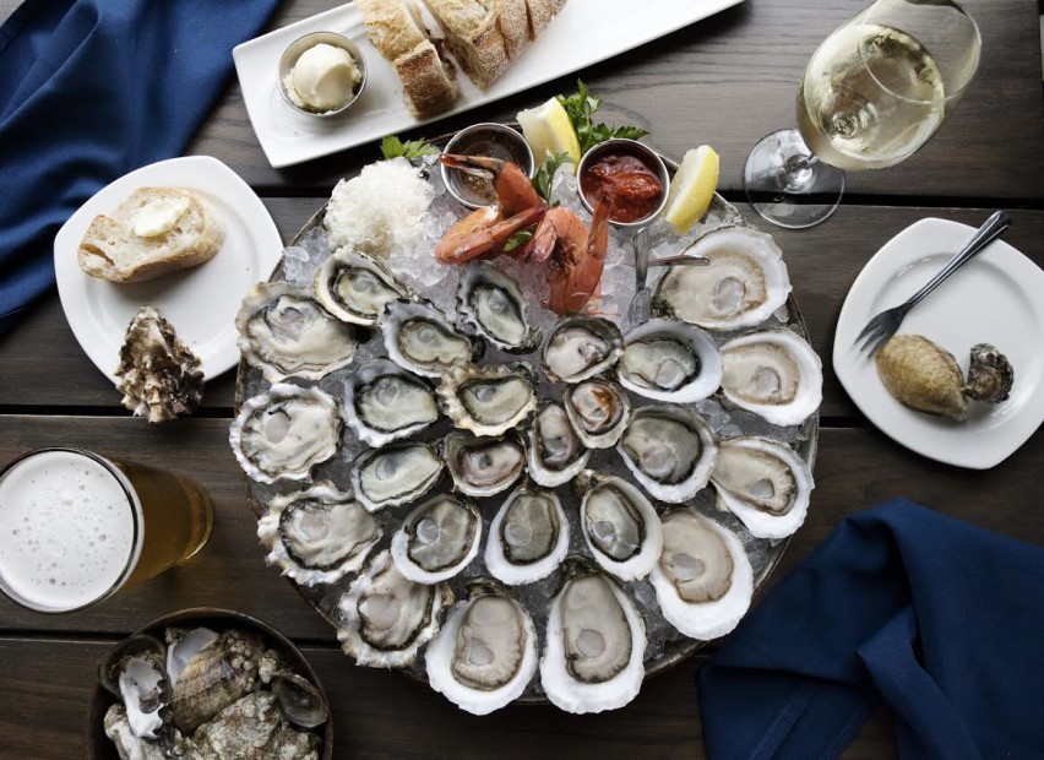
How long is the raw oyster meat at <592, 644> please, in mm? 100 mm
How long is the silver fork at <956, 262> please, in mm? 144 mm
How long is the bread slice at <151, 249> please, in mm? 106 mm
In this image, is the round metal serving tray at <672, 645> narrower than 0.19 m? nope
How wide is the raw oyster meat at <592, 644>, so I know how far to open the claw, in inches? 3 in
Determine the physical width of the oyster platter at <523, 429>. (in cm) 40 cm
